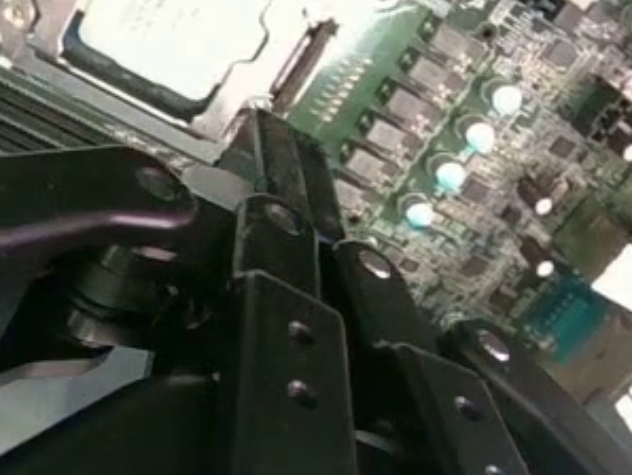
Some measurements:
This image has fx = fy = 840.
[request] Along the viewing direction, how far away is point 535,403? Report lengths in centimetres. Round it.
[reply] 11 centimeters
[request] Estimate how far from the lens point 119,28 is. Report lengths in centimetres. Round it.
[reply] 21 centimeters
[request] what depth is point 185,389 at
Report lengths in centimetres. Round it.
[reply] 9 centimeters
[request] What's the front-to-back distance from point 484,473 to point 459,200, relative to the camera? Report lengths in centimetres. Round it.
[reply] 18 centimeters
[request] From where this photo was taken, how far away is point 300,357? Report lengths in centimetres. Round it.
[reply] 9 centimeters
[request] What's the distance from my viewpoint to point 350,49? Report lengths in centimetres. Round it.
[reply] 23 centimeters
